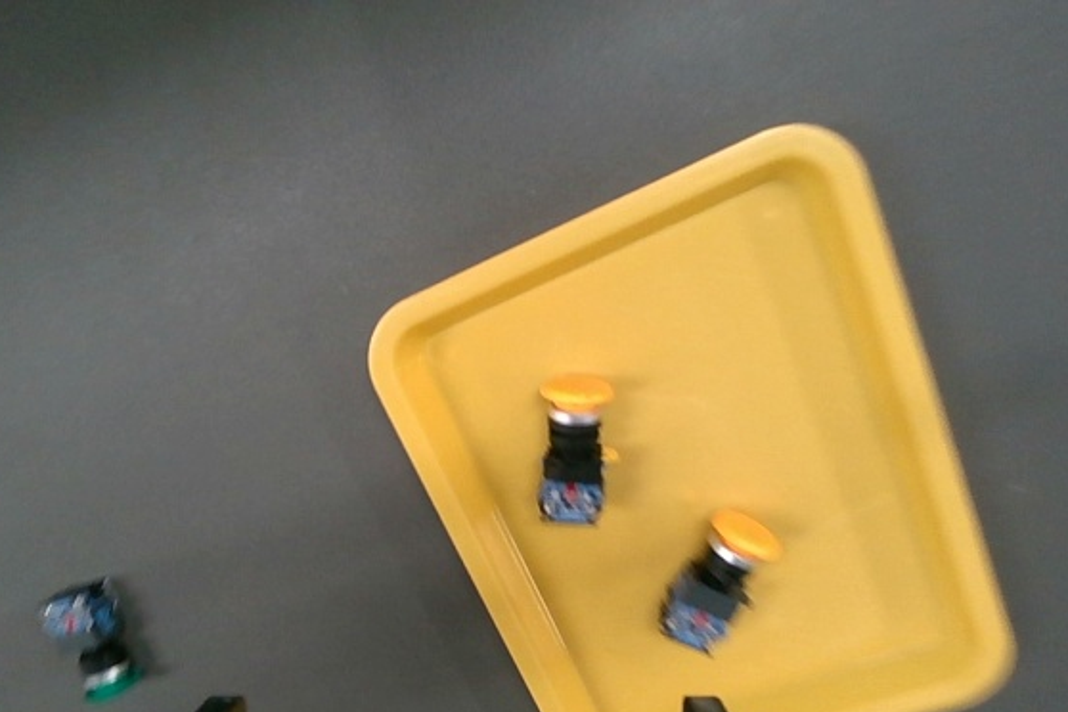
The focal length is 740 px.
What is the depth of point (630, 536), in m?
0.442
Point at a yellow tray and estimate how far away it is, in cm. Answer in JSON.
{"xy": [734, 295], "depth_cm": 39.0}
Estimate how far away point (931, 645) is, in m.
0.432
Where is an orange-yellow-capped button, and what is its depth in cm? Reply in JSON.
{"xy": [737, 531], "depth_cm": 40.1}
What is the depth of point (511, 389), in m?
0.424
